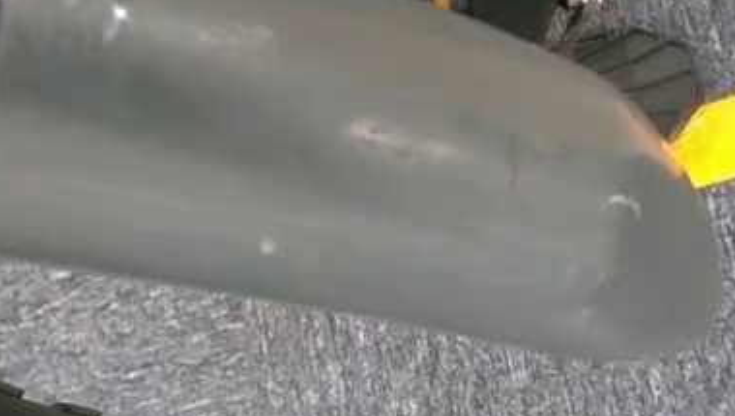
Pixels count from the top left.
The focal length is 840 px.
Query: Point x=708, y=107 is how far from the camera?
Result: Seen from the camera, point x=708, y=107 lies at a depth of 25.3 in.
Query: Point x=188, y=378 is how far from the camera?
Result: Seen from the camera, point x=188, y=378 lies at a depth of 34.1 in.
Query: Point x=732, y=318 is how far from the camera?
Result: Seen from the camera, point x=732, y=318 lies at a depth of 23.7 in.
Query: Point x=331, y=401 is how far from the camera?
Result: Seen from the camera, point x=331, y=401 lies at a depth of 30.4 in.
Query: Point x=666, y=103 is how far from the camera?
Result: Seen from the camera, point x=666, y=103 lies at a depth of 25.3 in.
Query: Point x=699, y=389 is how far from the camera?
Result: Seen from the camera, point x=699, y=389 lies at a depth of 23.9 in.
